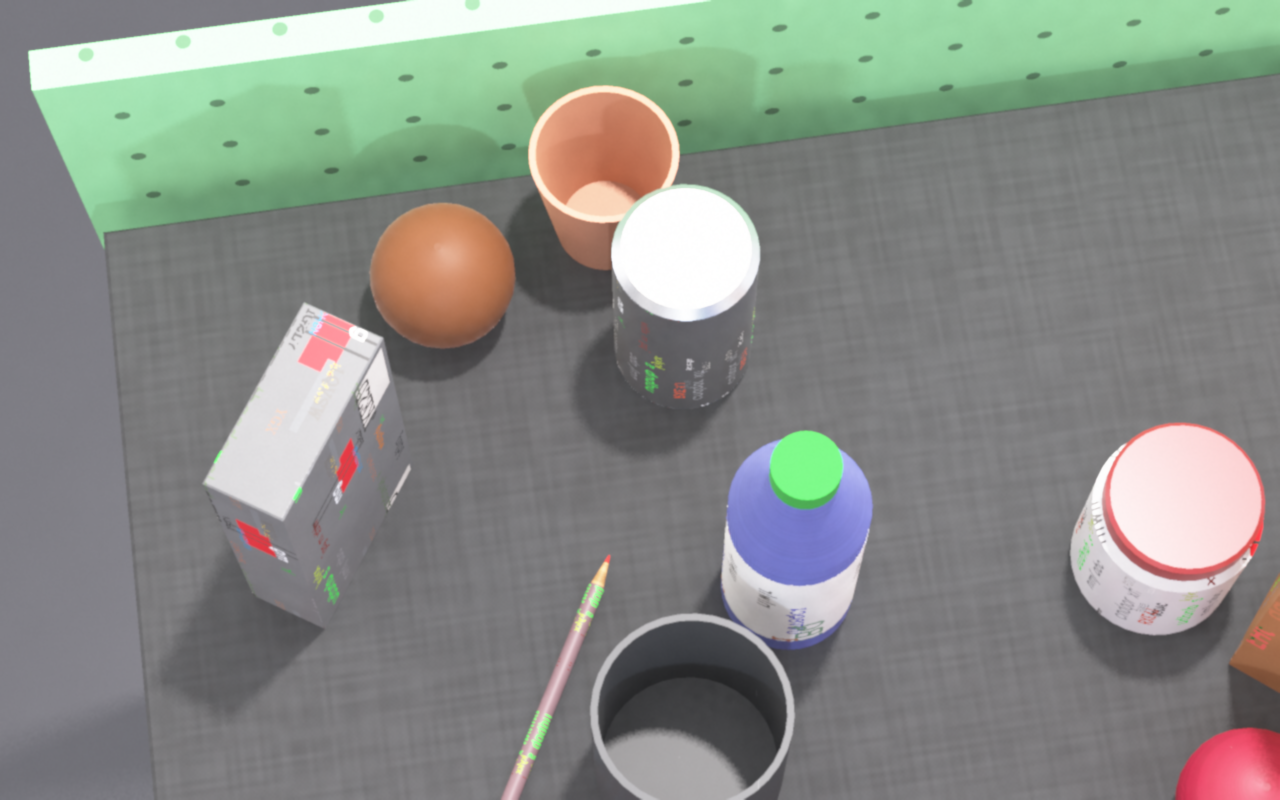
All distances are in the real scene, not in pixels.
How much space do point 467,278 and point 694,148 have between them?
193mm

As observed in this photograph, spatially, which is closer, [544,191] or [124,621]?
[544,191]

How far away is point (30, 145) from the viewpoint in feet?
7.938

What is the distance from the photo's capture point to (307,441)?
1.185 m

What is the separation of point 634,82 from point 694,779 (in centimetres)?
34.0

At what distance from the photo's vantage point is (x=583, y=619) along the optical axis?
4.339ft

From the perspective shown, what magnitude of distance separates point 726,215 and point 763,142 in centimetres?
20.9

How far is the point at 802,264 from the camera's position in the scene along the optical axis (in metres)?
1.393

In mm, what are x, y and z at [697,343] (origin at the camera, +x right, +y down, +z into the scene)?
(26, -26, 1282)

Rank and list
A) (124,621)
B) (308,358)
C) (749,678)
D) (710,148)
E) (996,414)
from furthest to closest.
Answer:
(124,621), (710,148), (996,414), (749,678), (308,358)

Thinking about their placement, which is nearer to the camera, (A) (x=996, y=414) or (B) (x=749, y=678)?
(B) (x=749, y=678)

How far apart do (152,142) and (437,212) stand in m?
0.148

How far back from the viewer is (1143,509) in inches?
49.14

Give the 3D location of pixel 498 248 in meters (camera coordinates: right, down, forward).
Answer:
(-0.067, -0.071, 1.336)

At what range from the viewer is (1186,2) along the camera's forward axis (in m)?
1.391

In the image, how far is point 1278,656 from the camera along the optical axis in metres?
1.277

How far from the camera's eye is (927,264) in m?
1.392
